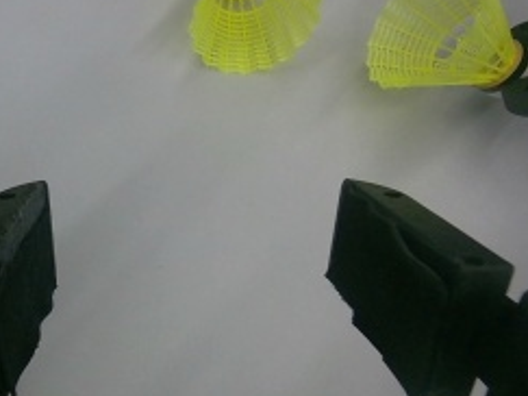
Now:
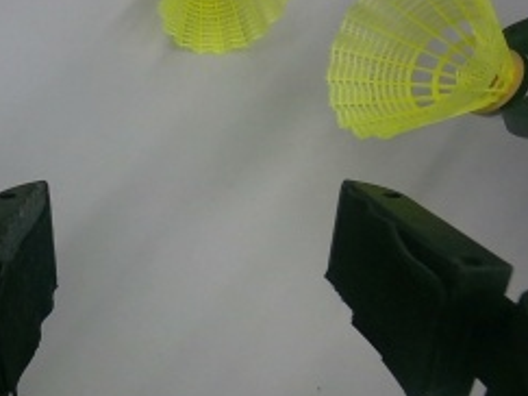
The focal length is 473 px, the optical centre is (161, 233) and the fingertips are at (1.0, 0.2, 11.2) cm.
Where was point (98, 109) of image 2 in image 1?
[120, 121]
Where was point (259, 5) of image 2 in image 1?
[287, 28]
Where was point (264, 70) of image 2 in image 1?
[287, 90]
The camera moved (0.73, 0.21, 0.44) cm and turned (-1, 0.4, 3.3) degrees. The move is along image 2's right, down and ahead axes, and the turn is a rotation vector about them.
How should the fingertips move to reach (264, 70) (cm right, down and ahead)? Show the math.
In image 1: (287, 90)
Lens distortion: small
Corrected for the turn = (287, 90) rotated by (1, -0.4, -3.3) degrees = (275, 74)
Shift in x = 275 - 264 = 11 px
Pixels from centre = 275 - 161 = 114 px
Depth = (focal length * move right - pixels from centre * move ahead) / shift = (473 * 0.73 - 114 * 0.44) / 11 = (345.29 - 50.16) / 11 = 295.13 / 11 = 26.8 cm
Right of the camera = (x - centre x) * depth / focal length = (264 - 161) * 26.8 / 473 = 5.8 cm
Down from the camera = (y - centre y) * depth / focal length = (70 - 233) * 26.8 / 473 = -9.2 cm
From the fingertips = (right, down, depth) - fingertips = (5.8, -9.2, 26.8) - (1.0, 0.2, 11.2) = (4.8, -9.4, 15.6) cm
Between the fingers? no
